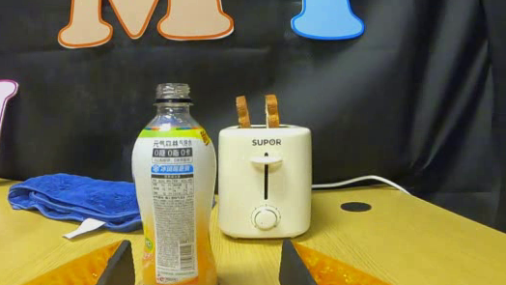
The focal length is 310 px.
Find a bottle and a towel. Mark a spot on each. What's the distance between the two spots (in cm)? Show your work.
Bottle: pixel (172, 153), depth ≈ 21.9 cm
Towel: pixel (70, 196), depth ≈ 51.6 cm
Gap across the image ≈ 27.5 cm
Depth gap = 51.6 - 21.9 = 29.7 cm
Straight-line distance = sqrt(gap across the image^2 + depth gap^2) = sqrt(27.5^2 + 29.7^2) = 40.5 cm
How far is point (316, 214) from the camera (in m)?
0.503
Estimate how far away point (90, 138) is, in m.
0.682
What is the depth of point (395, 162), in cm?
62.2
